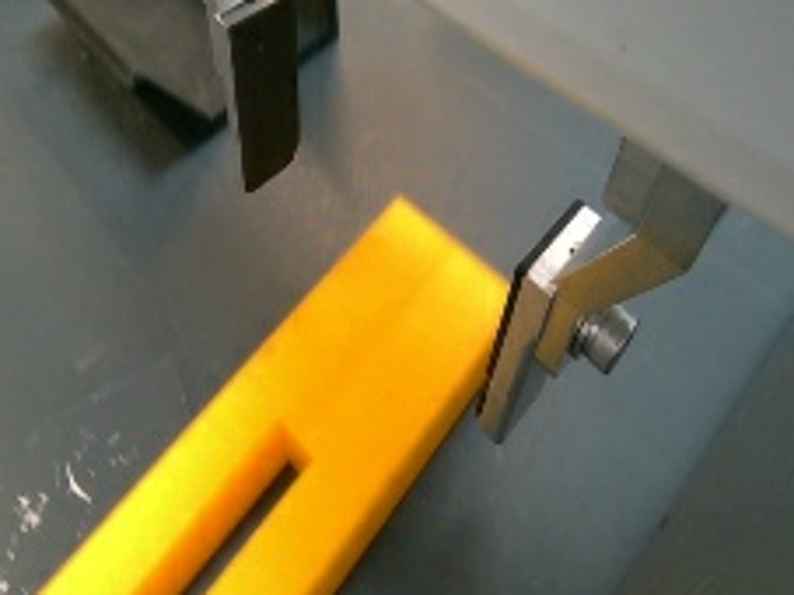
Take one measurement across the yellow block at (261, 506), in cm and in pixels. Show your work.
Actual span ≈ 5.6 cm
Opposite edges: (176, 444), (349, 570)
Apparent span = √((349 - 176)² + (570 - 444)²) = 214 px
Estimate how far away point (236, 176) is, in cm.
23.2
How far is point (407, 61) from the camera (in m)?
0.259
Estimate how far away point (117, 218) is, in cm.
22.5
